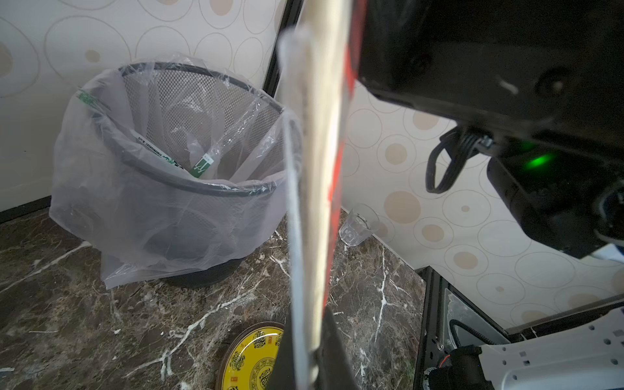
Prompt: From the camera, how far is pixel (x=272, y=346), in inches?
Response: 14.8

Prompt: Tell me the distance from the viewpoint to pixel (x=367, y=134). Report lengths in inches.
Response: 24.7

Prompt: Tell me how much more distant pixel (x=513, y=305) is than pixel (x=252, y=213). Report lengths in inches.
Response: 14.3

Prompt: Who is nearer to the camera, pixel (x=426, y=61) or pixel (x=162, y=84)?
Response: pixel (x=426, y=61)

